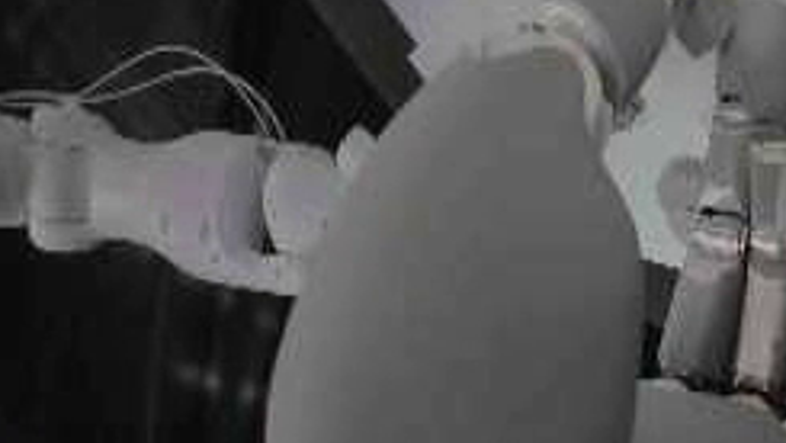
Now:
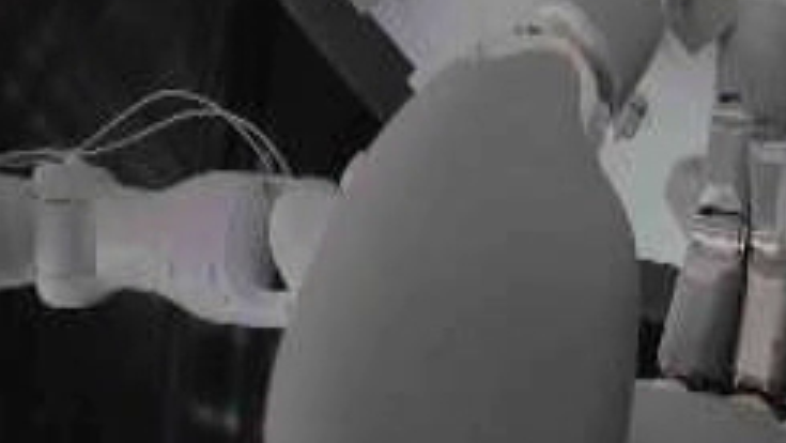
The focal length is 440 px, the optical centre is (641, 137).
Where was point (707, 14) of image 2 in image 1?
[709, 17]
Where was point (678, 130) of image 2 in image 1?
[680, 130]
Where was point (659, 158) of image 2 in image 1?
[657, 155]
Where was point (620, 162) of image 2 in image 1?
[623, 161]
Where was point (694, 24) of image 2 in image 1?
[697, 26]
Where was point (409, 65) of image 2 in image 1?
[410, 41]
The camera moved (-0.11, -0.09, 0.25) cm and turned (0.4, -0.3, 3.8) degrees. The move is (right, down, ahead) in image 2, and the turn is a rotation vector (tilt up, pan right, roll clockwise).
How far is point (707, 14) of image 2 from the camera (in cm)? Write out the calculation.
In image 1: (709, 17)
Lens distortion: too large to triangulate
Depth ≈ 11.3 cm
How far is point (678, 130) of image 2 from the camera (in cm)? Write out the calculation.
In image 1: (680, 130)
Lens distortion: small
With the camera's turn undone = (680, 130) rotated by (-0.4, 0.3, -3.8) degrees = (682, 130)
Disparity in x = 682 - 678 = 4 px, too small to triangulate
Depth ≈ 20.4 cm
